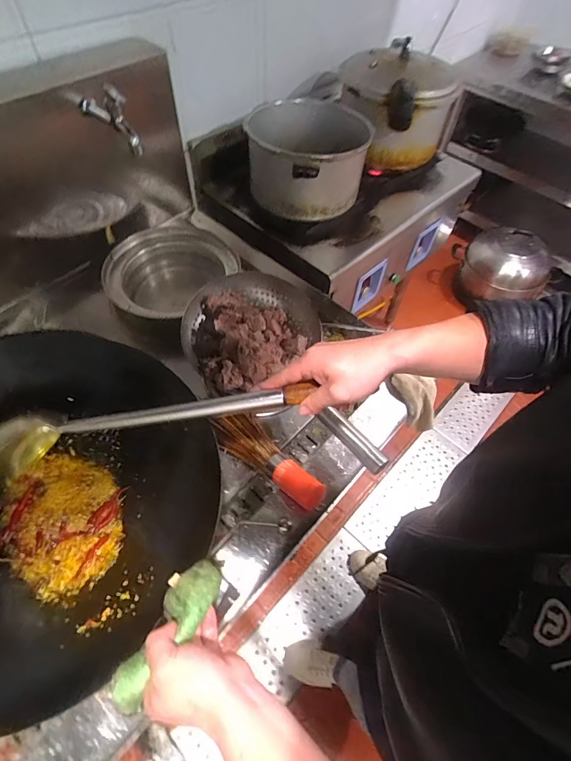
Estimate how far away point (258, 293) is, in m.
0.761
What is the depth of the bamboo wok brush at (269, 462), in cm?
66.6
